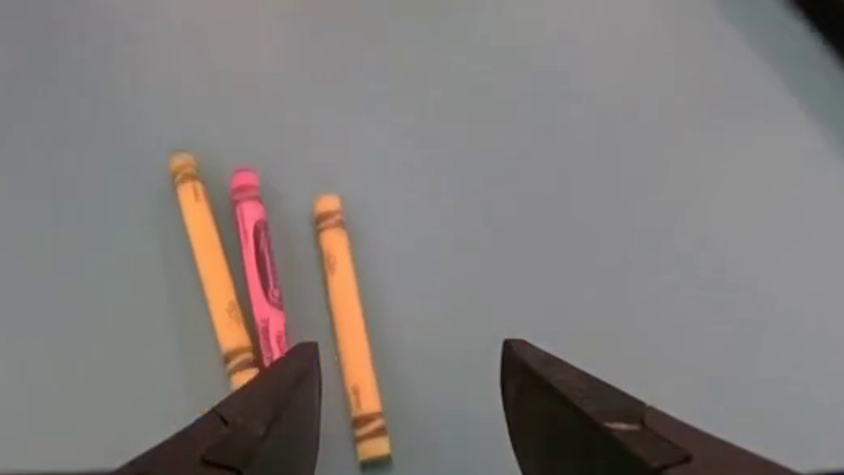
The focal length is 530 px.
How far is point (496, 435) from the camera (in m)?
0.141
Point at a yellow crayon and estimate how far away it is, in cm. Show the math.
Location: (332, 235)
Endpoints: (327, 194), (376, 462)
Span in pixels = sqrt((376 - 327)^2 + (462 - 194)^2) = 272 px
Actual span: about 7.8 cm
Distance from the camera = focal length * actual span / span in pixels = 530 * 7.8 / 272 = 15.2 cm
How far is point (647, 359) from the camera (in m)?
0.154
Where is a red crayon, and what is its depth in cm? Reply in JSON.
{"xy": [250, 209], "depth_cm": 15.4}
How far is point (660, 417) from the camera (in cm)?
7.1
